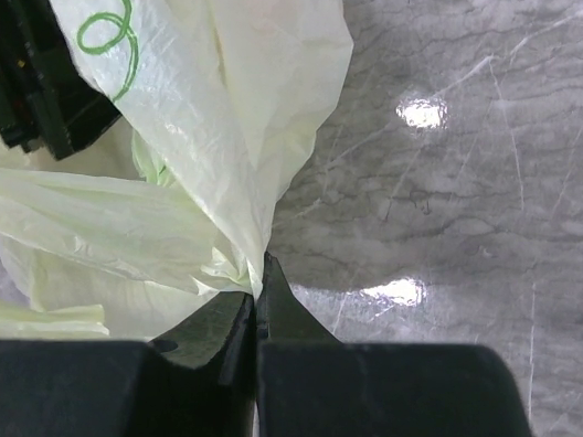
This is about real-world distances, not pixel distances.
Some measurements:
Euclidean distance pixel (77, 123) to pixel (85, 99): 1.4 centimetres
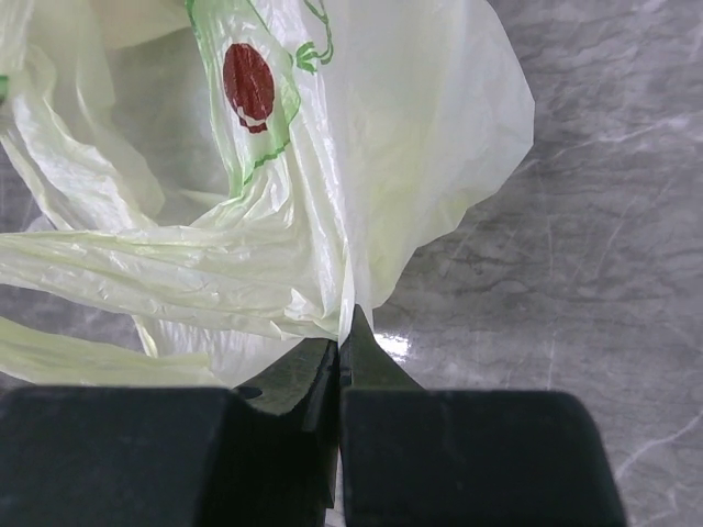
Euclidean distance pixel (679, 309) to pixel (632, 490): 10.4 centimetres
